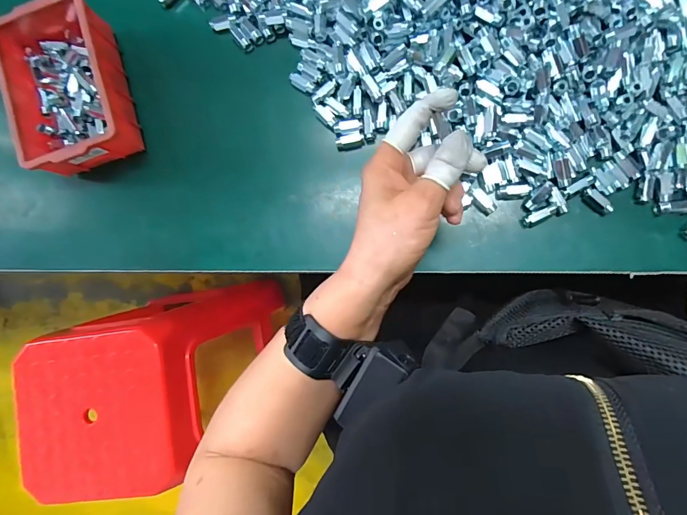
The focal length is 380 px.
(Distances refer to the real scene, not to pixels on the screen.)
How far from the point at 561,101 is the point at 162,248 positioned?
1.300 feet

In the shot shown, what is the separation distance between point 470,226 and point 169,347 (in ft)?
1.935

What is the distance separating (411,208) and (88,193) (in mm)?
365

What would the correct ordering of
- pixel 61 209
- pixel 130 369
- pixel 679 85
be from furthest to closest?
pixel 130 369
pixel 61 209
pixel 679 85

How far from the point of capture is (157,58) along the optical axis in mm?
412

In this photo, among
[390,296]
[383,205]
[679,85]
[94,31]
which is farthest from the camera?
[94,31]

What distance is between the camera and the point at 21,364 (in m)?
0.721

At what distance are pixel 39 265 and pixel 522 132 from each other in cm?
47.8

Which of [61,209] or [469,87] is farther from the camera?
[61,209]

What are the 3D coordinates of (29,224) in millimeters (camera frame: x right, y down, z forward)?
(-336, -36, 414)

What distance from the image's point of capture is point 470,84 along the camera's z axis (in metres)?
0.342

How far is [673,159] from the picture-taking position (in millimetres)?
318

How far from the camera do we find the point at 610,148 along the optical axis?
32.8 centimetres

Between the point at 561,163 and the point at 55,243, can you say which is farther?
the point at 55,243

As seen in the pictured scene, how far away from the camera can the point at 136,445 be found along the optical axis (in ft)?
2.400

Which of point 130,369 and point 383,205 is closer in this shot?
point 383,205

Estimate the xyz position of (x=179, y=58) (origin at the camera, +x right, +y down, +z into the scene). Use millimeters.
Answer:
(-176, -214, 414)

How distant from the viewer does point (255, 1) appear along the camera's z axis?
0.373 meters

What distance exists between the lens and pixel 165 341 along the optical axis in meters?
0.696

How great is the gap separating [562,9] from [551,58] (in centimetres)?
4.2

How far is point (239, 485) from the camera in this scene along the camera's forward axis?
24.9 centimetres

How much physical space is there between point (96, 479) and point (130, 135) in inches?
25.26

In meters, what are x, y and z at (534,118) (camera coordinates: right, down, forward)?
(0.166, -0.121, 0.330)
